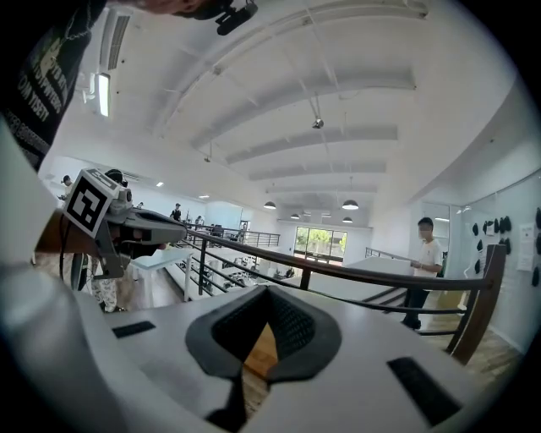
* **camera range to the point at (248, 166):** 4.87 m
* **point-to-point distance the point at (275, 162)–the point at (334, 132):** 2.29 m
* **farther target (the point at (334, 132), the point at (265, 170)):** The point at (265, 170)
* **the point at (381, 172) range from camera:** 3.16 m
* **sensor-to-point at (275, 162) distance:** 4.44 m
